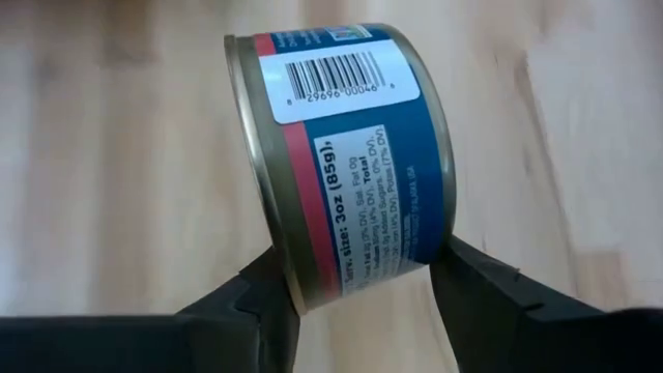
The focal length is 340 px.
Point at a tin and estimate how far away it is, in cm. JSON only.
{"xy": [344, 122], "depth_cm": 6.8}
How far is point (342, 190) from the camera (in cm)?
6.8
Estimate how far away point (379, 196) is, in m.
0.07
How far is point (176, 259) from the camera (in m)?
0.18
